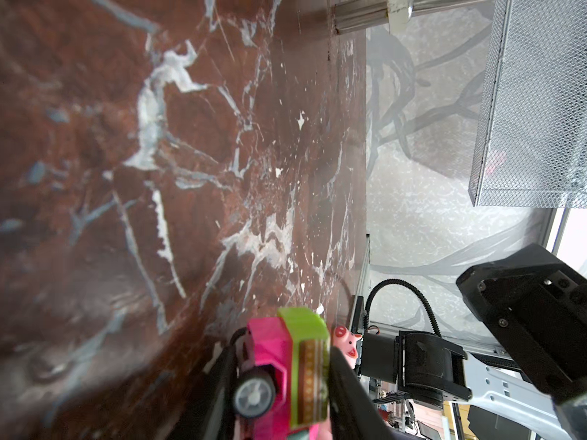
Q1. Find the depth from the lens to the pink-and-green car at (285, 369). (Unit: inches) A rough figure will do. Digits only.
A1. 3

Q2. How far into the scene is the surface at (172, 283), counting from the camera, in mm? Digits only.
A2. 73

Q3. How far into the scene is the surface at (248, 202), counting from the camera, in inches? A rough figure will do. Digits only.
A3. 4

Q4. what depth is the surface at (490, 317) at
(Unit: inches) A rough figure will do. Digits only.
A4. 8

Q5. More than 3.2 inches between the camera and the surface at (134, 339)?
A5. no

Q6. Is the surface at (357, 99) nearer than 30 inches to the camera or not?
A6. yes

